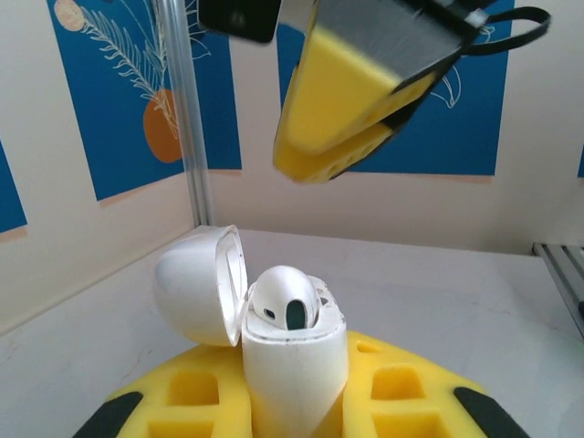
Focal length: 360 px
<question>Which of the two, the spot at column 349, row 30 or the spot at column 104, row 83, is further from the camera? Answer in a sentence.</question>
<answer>Between the spot at column 349, row 30 and the spot at column 104, row 83, the greater distance from the camera belongs to the spot at column 104, row 83.</answer>
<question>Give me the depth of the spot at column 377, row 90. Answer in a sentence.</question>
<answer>In this image, the depth of the spot at column 377, row 90 is roughly 11.9 cm.</answer>
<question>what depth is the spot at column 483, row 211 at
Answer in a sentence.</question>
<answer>Relative to the camera, the spot at column 483, row 211 sits at a depth of 67.4 cm.</answer>
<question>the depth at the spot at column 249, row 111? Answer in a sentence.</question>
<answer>The range from the camera to the spot at column 249, row 111 is 79.6 cm.</answer>
